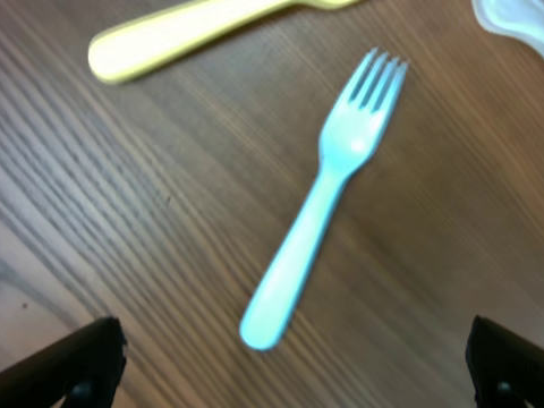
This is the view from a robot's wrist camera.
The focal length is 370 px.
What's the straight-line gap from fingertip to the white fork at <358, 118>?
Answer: It measures 11.3 centimetres.
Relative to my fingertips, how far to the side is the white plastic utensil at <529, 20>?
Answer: From here, 10.6 centimetres to the right.
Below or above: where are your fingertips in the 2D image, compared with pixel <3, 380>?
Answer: In the 2D image, the fingertips are above pixel <3, 380>.
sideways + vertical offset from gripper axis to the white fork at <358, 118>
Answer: Shift 3.0 centimetres to the right and 3.2 centimetres up.
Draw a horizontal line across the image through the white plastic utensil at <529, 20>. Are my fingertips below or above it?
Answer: In the image, the fingertips are below the white plastic utensil at <529, 20>.
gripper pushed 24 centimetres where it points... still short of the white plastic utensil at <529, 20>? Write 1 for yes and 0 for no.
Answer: 0
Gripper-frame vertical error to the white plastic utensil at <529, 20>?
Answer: You need 7.5 centimetres up.
